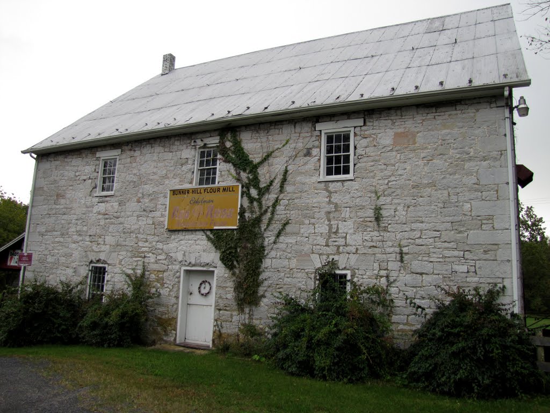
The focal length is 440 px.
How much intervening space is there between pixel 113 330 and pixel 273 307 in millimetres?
4222

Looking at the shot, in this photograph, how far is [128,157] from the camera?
13.1 meters

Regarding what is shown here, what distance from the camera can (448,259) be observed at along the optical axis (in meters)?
8.71

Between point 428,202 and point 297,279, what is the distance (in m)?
3.37

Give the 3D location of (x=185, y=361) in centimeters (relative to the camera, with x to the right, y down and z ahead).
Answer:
(-190, 328, 921)

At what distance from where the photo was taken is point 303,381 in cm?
787

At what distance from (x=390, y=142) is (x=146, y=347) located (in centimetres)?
792

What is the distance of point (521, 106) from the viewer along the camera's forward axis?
27.9ft

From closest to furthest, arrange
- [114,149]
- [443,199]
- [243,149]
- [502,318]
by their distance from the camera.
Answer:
[502,318] → [443,199] → [243,149] → [114,149]

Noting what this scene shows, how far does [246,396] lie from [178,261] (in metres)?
5.40

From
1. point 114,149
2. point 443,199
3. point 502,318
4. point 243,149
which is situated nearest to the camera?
point 502,318

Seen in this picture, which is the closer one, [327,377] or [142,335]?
[327,377]

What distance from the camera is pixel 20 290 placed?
1209 cm

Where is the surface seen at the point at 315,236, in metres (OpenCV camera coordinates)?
(0.93, 0.69, 10.01)

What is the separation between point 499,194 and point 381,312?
3.31 metres

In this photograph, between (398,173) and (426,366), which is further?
(398,173)

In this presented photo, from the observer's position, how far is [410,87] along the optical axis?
380 inches

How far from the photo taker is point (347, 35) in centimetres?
1504

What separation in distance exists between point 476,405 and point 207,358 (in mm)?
5444

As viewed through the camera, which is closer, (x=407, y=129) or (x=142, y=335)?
(x=407, y=129)

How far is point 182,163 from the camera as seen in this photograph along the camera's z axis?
12.1 metres

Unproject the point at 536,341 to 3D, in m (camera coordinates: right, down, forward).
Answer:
(4.52, 2.33, 7.52)

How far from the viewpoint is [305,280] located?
995cm
